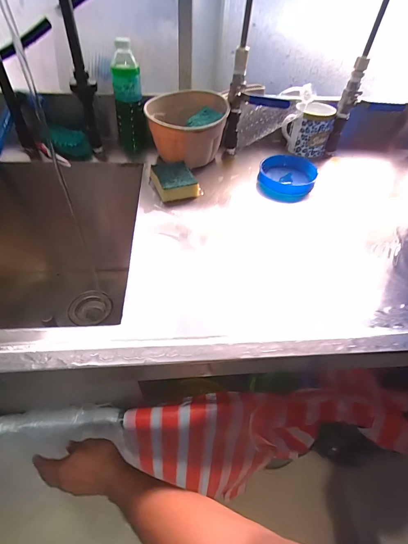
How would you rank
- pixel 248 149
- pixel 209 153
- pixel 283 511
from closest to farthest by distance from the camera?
pixel 209 153 < pixel 248 149 < pixel 283 511

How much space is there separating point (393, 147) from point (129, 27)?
754 mm

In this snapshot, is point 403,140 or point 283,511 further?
point 283,511

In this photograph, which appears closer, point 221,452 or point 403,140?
point 221,452

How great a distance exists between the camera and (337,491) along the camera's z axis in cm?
121.7

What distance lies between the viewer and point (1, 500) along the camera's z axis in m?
0.722

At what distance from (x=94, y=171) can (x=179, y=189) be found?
27.3cm

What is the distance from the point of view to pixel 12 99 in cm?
61.3

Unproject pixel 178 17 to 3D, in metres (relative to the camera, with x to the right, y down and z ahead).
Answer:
(-0.055, -0.547, 0.640)

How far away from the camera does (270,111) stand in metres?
0.656

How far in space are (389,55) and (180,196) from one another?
0.518m

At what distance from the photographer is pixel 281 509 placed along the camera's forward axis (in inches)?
48.29

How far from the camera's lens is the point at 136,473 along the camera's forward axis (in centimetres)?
39.8

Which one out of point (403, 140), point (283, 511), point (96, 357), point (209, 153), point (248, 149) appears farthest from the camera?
point (283, 511)

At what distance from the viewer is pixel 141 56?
732 mm

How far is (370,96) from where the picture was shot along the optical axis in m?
0.719

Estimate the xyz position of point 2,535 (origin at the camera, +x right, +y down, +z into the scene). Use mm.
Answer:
(-652, 852, 964)

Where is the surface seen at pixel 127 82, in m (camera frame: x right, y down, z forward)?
(-0.158, -0.392, 0.618)

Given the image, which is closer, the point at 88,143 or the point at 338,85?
the point at 88,143

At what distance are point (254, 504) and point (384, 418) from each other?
0.951 m

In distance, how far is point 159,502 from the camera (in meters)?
0.326

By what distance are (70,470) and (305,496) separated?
119.3 centimetres

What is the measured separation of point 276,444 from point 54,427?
0.424m
